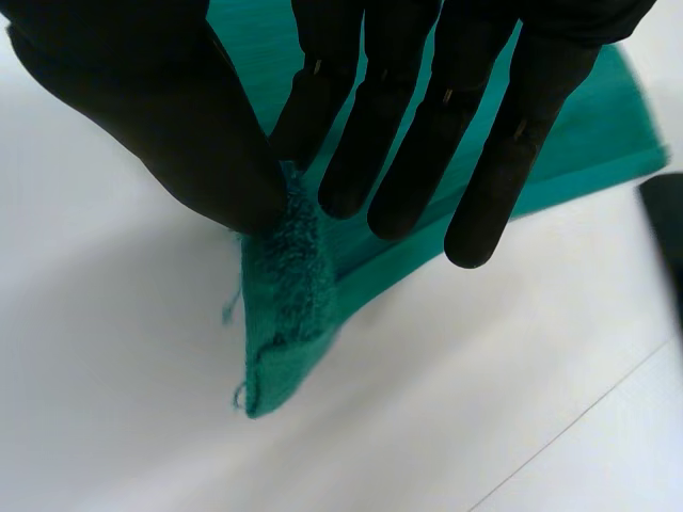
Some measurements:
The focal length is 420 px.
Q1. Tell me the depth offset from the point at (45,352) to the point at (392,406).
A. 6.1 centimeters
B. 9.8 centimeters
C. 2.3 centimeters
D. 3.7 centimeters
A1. D. 3.7 centimeters

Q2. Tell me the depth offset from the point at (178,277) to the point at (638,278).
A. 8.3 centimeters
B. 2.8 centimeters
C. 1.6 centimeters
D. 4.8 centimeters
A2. A. 8.3 centimeters

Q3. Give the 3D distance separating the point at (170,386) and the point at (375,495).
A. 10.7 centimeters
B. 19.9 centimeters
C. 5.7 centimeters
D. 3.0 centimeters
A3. A. 10.7 centimeters

